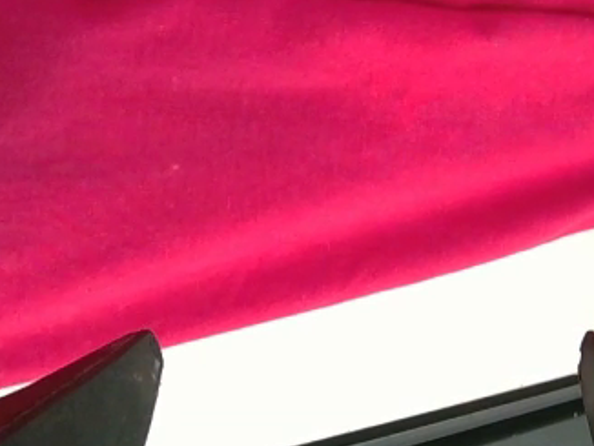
Query: Would lining up on the magenta cloth at pixel (x=190, y=77) mean heading right? Write 1 for yes and 0 for no.
Result: 0
Query: Distance from the jaw tips to the magenta cloth at pixel (x=190, y=77) along the approach axis in cm? Round it.
Result: 6
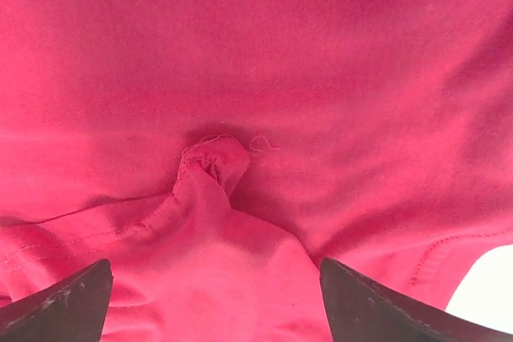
Query: Would lining up on the cloth at pixel (x=351, y=119) mean heading right? Write 1 for yes and 0 for no.
Result: 1
Query: Distance from the jaw tips to the cloth at pixel (x=351, y=119) along the approach axis in cm? Round it.
Result: 4
